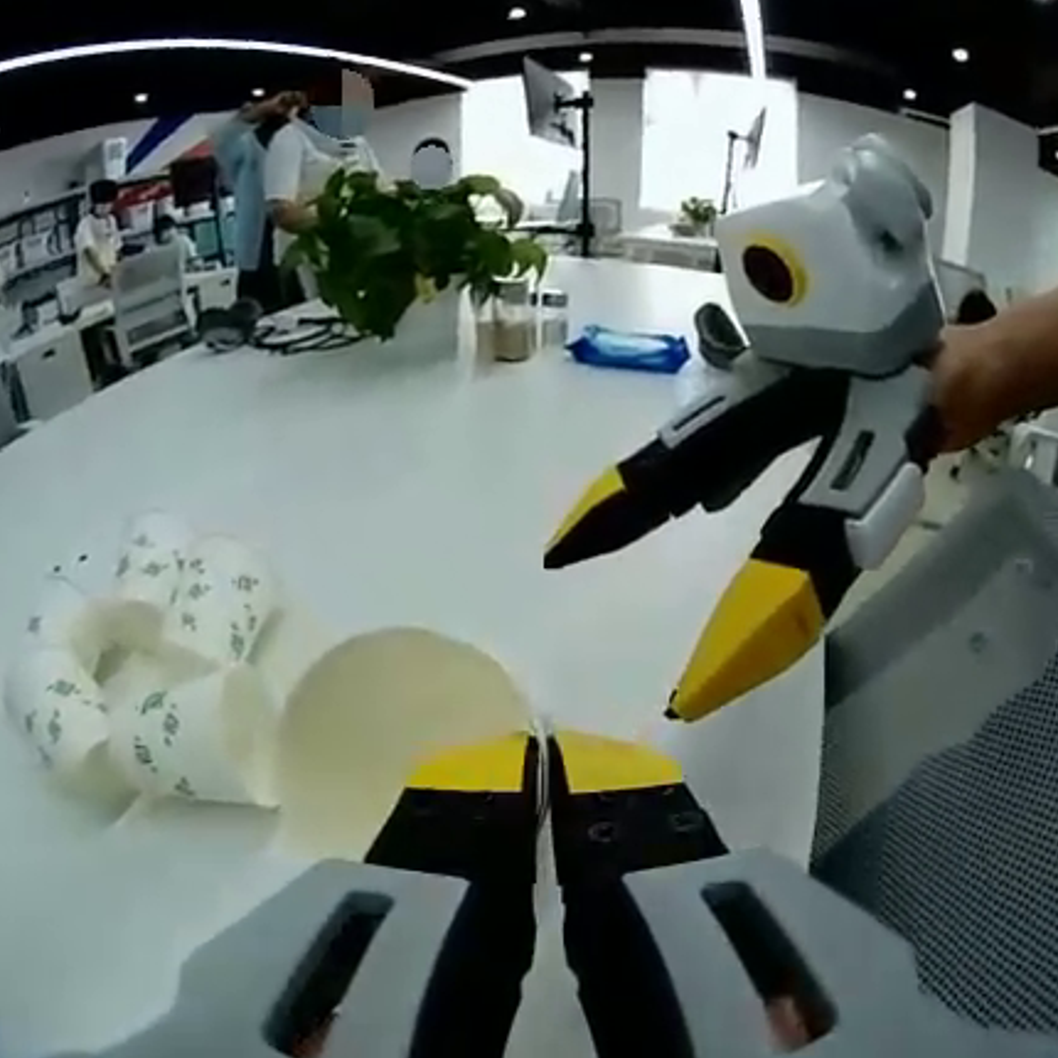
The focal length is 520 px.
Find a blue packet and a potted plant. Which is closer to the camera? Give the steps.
Blue packet: pixel (599, 348), depth ≈ 73.8 cm
Potted plant: pixel (389, 249), depth ≈ 60.3 cm
Depths: 60.3 < 73.8
Answer: potted plant
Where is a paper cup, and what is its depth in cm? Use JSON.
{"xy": [198, 741], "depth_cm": 17.4}
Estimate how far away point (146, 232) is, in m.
3.296
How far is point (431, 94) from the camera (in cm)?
484.6
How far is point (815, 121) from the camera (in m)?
3.856
